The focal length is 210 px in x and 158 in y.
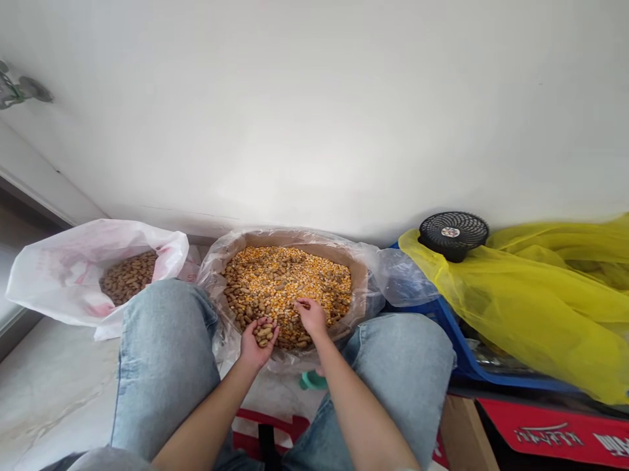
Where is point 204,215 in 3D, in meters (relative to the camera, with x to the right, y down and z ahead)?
(-0.389, -0.095, 0.673)

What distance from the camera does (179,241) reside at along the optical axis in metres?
0.565

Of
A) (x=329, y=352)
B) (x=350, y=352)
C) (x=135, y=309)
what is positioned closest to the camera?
(x=135, y=309)

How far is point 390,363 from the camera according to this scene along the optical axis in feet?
1.193

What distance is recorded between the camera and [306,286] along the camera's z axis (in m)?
0.639

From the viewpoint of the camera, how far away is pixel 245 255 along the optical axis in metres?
0.727

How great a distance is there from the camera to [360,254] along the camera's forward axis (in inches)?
26.28

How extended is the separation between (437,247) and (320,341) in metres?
0.482

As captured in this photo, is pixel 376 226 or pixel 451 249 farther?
pixel 376 226

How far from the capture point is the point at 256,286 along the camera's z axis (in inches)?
23.08

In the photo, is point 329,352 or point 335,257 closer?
point 329,352

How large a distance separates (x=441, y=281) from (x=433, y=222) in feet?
0.767

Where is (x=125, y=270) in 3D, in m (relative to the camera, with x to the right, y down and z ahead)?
(-0.693, 0.174, 0.649)

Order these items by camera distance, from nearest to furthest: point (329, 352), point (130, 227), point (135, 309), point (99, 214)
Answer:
1. point (135, 309)
2. point (329, 352)
3. point (130, 227)
4. point (99, 214)

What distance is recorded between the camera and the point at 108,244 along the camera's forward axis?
52.1cm

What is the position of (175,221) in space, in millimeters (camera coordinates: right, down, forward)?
(-528, -71, 705)

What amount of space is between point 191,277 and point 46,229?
0.520 metres

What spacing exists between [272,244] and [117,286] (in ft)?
1.927

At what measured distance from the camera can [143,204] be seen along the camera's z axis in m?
0.611

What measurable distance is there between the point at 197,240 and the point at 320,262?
0.566 m

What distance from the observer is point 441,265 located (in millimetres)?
548

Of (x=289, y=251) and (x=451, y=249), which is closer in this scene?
(x=451, y=249)

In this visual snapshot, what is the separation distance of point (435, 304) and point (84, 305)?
86.4cm
